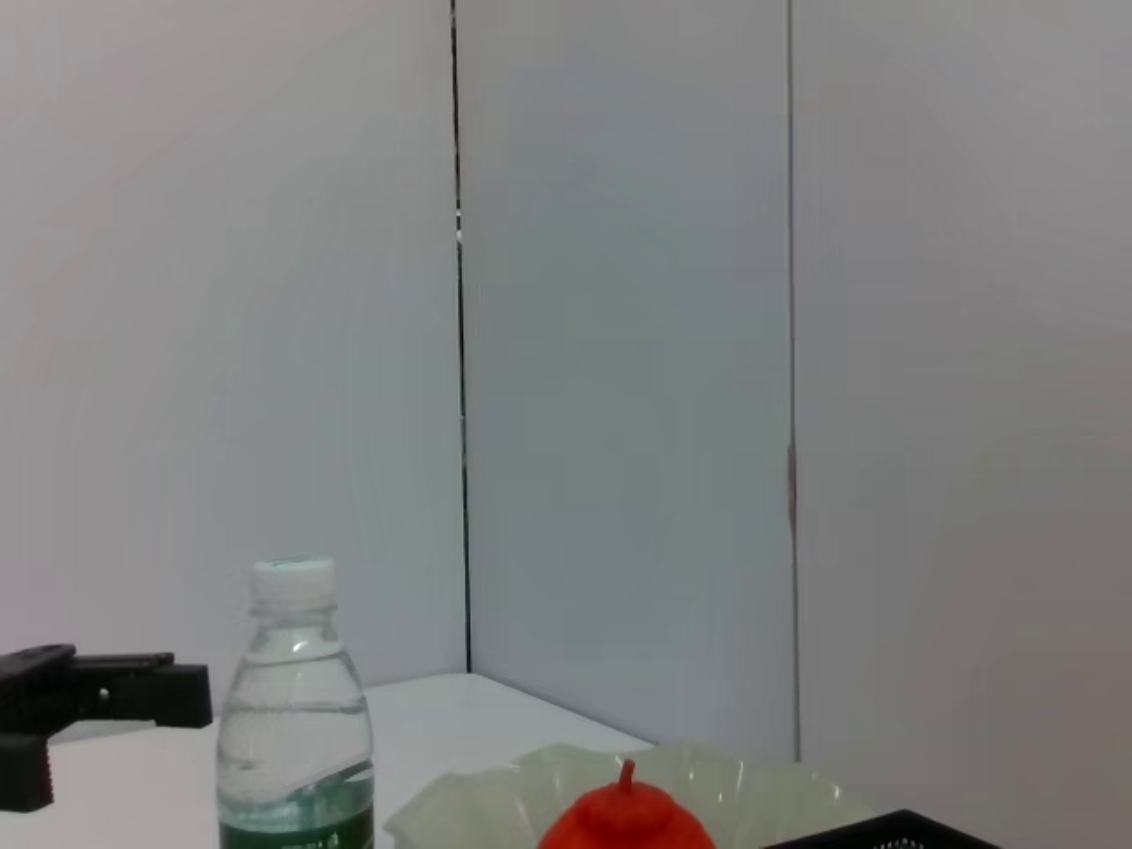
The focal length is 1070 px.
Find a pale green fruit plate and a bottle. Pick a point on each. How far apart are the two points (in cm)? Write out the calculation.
Pale green fruit plate: pixel (749, 805), depth ≈ 52.4 cm
Bottle: pixel (296, 734), depth ≈ 40.5 cm
Offset across the image ≈ 20.1 cm
Depth offset = 52.4 - 40.5 = 11.9 cm
Straight-line distance = √(offset across the image² + depth offset²) = √(20.1² + 11.9²) = 23.4 cm
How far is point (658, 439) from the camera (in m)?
0.725
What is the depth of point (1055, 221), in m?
0.489
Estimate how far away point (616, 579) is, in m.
0.773
